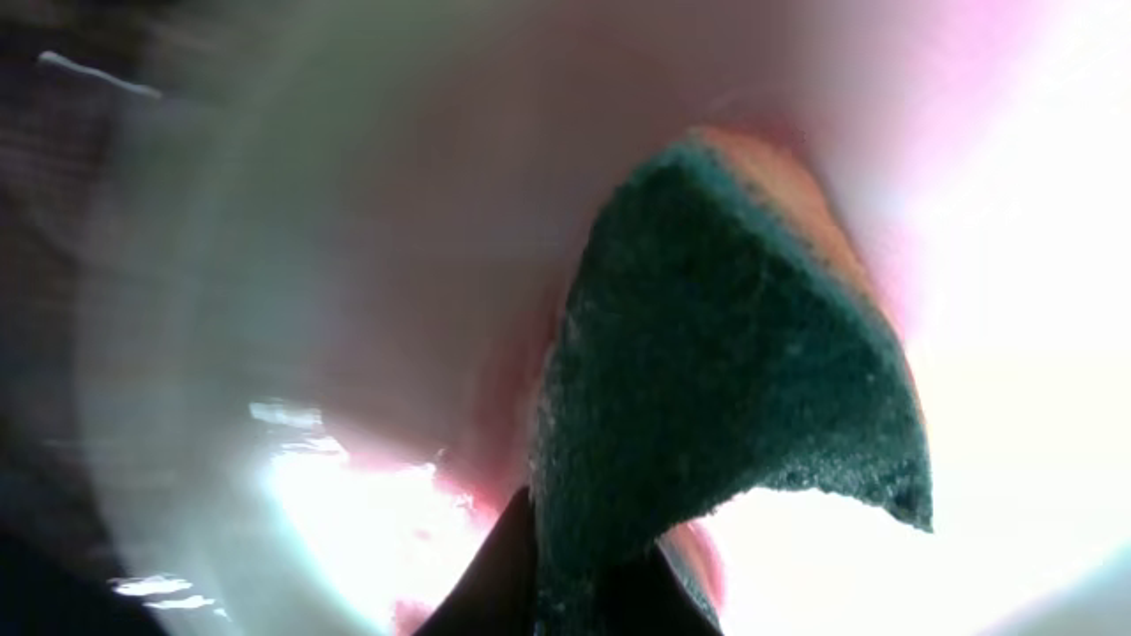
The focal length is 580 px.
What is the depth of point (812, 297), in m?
0.082
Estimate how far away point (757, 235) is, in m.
0.080
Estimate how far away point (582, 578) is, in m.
0.070
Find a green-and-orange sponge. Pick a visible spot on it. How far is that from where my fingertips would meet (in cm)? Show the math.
Where the fingertips would meet: at (564, 521), depth ≈ 9.5 cm
Green-and-orange sponge: at (725, 378), depth ≈ 7.9 cm
Forward = object depth - fingertip depth = 7.9 - 9.5 = -1.6 cm
Right of the fingertips ≈ 2.2 cm
Down from the fingertips ≈ -2.5 cm
Straight-line distance = √(forward² + right² + down²) = √((-1.6)² + 2.2² + (-2.5)²) = 3.7 cm
